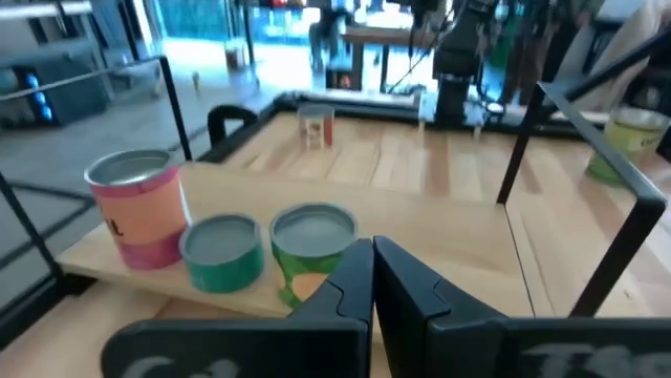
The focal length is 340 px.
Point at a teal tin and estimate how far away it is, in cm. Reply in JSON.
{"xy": [220, 242], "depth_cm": 28.2}
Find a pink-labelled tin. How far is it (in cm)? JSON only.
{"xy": [131, 177], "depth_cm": 27.0}
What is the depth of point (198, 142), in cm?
248.1
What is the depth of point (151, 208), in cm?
26.5
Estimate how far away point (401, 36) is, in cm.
180.2
